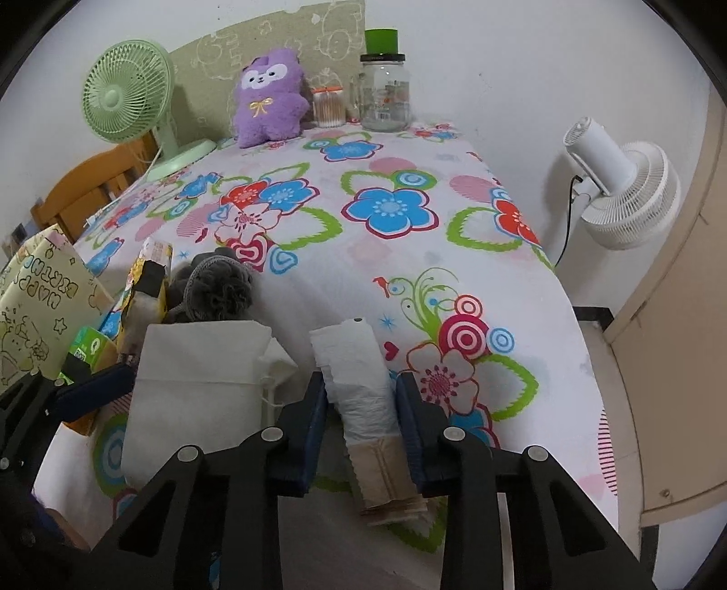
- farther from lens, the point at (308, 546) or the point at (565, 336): point at (565, 336)
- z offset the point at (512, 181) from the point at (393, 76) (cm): 24.0
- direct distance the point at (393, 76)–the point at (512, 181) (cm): 40.1
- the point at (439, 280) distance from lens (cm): 16.8
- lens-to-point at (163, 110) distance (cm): 29.9
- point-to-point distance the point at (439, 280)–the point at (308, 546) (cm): 15.9
